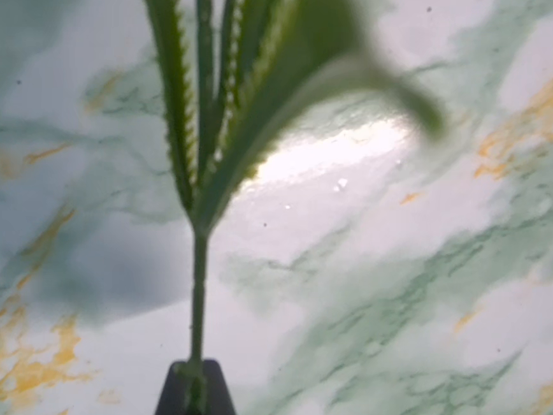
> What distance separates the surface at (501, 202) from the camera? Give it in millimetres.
134 millimetres.
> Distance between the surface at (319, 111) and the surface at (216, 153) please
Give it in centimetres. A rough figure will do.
It's about 3 centimetres.
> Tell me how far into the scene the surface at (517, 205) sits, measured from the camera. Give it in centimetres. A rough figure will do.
It's roughly 14 centimetres from the lens.
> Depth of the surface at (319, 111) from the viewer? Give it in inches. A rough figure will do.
I'd say 4 inches.
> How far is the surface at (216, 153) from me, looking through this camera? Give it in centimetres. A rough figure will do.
Looks like 9 centimetres.
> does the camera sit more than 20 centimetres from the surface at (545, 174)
No
